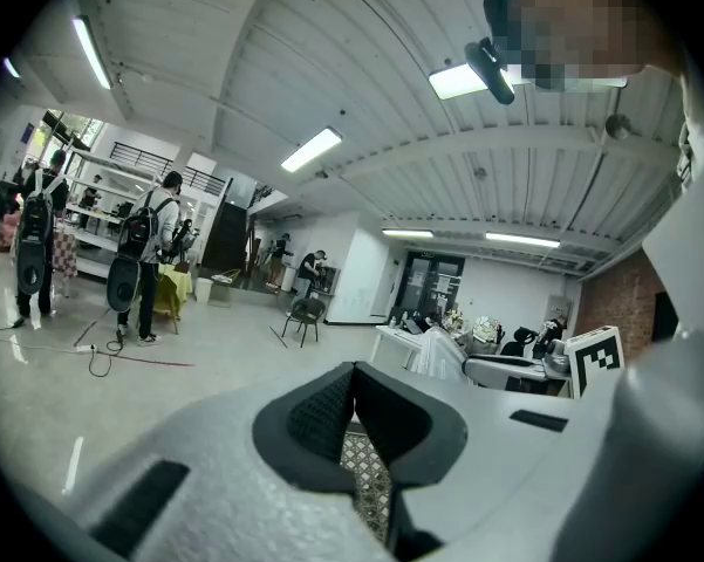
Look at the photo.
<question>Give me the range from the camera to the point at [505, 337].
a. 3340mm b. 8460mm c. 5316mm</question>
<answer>a</answer>
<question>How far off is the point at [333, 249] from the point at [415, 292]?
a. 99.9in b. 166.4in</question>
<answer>a</answer>
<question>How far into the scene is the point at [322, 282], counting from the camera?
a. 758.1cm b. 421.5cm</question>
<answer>b</answer>
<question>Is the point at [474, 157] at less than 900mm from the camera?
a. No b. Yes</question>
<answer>a</answer>
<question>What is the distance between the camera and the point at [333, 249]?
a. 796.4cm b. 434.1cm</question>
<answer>b</answer>
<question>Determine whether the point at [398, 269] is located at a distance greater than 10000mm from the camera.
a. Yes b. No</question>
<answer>b</answer>
